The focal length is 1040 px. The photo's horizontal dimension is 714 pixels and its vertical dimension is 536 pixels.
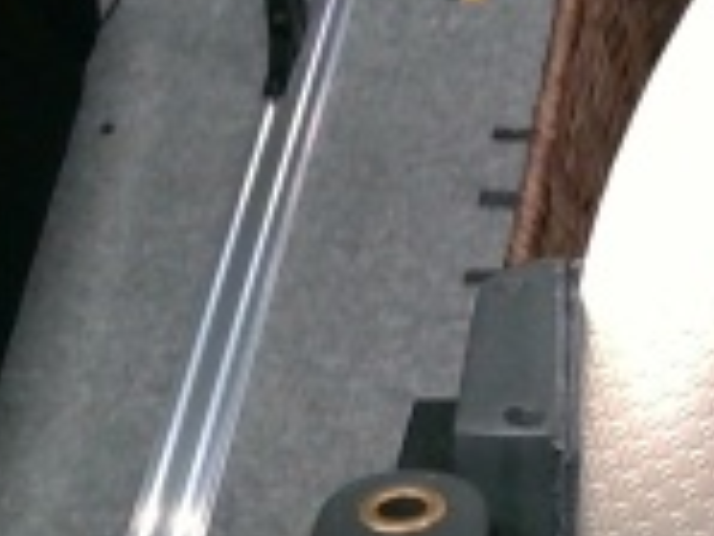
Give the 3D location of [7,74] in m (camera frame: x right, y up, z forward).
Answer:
(-0.371, 0.211, 1.229)

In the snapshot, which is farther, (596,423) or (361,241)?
(361,241)

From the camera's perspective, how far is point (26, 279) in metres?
1.284

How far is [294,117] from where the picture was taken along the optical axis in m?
1.263

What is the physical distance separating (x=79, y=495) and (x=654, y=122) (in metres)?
1.116

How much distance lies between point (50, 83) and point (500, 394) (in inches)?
50.82

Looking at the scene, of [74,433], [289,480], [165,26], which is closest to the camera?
[289,480]

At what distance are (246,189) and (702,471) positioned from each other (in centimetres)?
116.9

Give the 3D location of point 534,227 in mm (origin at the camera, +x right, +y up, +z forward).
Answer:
(43, 10, 249)

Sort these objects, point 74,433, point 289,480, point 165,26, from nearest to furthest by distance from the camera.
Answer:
point 289,480 < point 74,433 < point 165,26

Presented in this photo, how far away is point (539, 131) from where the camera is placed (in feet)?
0.842

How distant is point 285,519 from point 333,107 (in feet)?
1.579

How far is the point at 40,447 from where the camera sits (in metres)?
1.175

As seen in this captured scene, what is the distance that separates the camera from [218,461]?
109.8 centimetres

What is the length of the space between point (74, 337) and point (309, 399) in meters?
0.299

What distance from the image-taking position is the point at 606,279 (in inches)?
3.49

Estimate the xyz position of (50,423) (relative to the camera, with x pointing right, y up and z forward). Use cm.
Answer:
(-31.8, -16.7, 118.6)

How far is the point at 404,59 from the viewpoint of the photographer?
48.89 inches

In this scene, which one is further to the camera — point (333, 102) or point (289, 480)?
point (333, 102)

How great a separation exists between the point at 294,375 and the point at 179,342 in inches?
5.71

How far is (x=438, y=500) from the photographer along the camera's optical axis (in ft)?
0.238

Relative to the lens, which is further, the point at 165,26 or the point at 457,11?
the point at 165,26

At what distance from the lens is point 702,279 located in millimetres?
86
